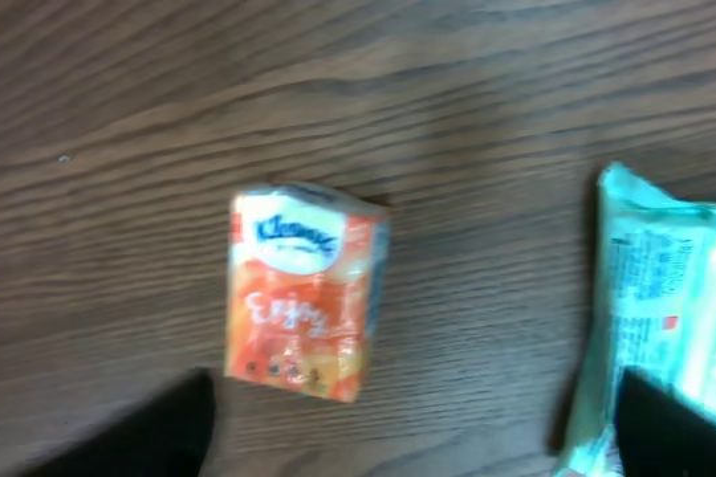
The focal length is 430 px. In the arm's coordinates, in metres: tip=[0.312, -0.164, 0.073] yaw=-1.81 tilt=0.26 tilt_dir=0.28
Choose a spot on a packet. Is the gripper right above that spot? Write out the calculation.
Packet: at (308, 232)
Spot straight below the gripper: (432, 277)
Error right in the image ≈ -0.041 m
Error up in the image ≈ 0.023 m
Image right, in the arm's axes = (cos(yaw), sin(yaw)) = (cos(-1.81), sin(-1.81)) = (-0.237, -0.972)
Image up, in the arm's axes = (-sin(yaw), cos(yaw)) = (0.972, -0.237)
Move = error right · image right + error up · image up = -0.041 · (-0.237, -0.972) + 0.023 · (0.972, -0.237) = (0.032, 0.034) m
New position = tip + move = (0.312, -0.164) + (0.032, 0.034) = (0.344, -0.130) m
Distance to move = √(0.032² + 0.034²) = 0.047 m
Lined up (within 0.02 m)? 0.047 ≥ 0.02, so no
